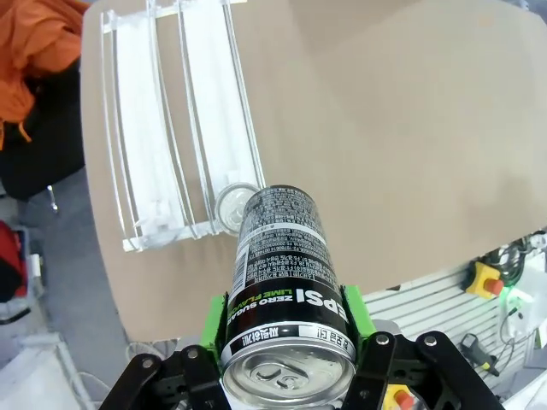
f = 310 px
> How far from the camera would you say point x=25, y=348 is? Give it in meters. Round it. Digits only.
1.23
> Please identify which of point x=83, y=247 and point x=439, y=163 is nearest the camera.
point x=439, y=163
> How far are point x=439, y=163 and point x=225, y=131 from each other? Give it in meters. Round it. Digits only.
0.37
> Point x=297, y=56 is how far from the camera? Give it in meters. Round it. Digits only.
0.45
